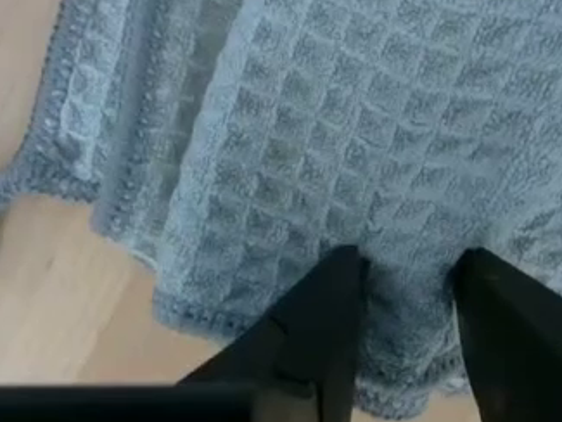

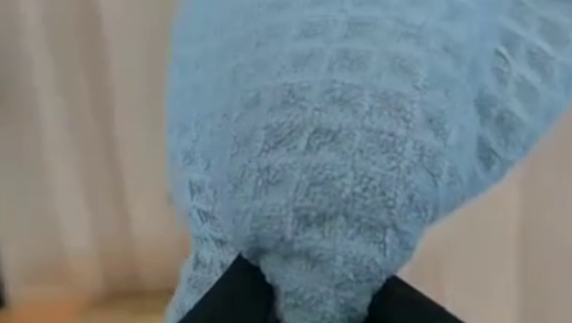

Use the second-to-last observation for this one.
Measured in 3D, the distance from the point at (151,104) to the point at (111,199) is 2.1 centimeters.
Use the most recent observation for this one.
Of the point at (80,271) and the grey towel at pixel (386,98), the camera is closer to the grey towel at pixel (386,98).
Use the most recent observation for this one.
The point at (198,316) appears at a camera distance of 7.0 centimeters.
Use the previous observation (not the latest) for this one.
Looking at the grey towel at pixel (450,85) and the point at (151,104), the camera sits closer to the grey towel at pixel (450,85).
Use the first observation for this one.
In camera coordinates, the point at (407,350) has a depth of 10.3 centimeters.
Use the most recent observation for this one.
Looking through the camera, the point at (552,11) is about 10.8 centimeters away.
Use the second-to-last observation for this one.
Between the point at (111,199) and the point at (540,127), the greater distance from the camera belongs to the point at (111,199).
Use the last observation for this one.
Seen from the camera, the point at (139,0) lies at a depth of 27.9 centimeters.
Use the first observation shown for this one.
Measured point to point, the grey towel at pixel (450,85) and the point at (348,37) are 1.8 centimeters apart.
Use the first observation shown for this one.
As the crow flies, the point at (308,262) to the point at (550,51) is 5.4 centimeters.
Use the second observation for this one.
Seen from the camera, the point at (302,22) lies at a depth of 9.8 centimeters.
